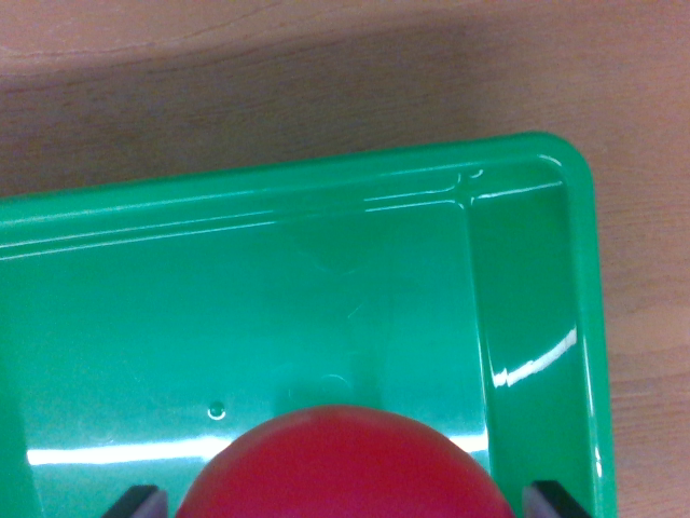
From this vantage point, how far off is the green plastic tray @ (323, 205)? Roughly is fine. Around 0.39 metres
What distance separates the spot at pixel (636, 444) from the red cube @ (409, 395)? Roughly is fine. No red cube in this image
Give the pixel coordinates of the wooden tabletop. (323, 76)
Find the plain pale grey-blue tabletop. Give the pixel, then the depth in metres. Not found
I need the actual distance from the spot at pixel (538, 377) to the spot at pixel (640, 87), not the on-screen one. Roughly is fine. Around 0.19 metres
How long would a straight line from the spot at pixel (629, 178) to the round red fruit @ (343, 466) be? Roughly is fine. Around 0.35 metres
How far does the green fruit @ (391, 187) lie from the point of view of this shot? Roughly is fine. Can't see any green fruit
